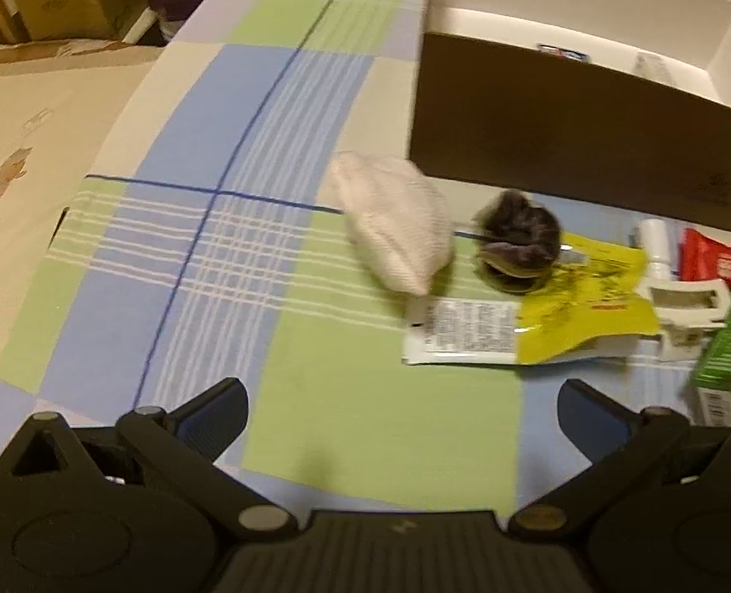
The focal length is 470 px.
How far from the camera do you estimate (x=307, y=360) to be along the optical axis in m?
0.267

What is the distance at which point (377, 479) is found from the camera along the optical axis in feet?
0.778

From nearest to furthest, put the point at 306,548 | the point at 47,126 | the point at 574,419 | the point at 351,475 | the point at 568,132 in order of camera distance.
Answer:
the point at 306,548, the point at 574,419, the point at 351,475, the point at 568,132, the point at 47,126

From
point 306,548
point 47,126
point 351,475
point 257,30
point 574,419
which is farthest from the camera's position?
point 47,126

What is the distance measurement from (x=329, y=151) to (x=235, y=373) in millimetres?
173

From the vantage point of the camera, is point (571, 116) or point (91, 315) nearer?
point (571, 116)

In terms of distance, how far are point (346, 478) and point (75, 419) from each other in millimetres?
168

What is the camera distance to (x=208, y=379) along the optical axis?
10.25 inches

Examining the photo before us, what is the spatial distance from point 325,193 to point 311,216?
0.069 feet

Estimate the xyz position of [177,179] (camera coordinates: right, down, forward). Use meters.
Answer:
(-0.140, -0.084, 0.324)

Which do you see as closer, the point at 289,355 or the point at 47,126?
the point at 289,355

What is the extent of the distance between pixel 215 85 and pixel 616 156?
1.066 ft

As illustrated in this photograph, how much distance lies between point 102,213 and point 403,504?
286mm

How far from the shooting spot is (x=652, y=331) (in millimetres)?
207

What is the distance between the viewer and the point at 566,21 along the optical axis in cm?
40.6

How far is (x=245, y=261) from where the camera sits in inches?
11.65

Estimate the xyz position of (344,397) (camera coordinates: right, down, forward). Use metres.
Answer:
(-0.012, 0.056, 0.258)

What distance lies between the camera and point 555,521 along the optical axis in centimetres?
5.9

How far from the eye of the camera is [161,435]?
85 millimetres

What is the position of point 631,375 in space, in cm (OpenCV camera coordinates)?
(16.5, 5.2, 26.1)

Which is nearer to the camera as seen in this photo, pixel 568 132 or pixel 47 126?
pixel 568 132

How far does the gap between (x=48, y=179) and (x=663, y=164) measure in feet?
2.819

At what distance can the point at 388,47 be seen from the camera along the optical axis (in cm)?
39.0
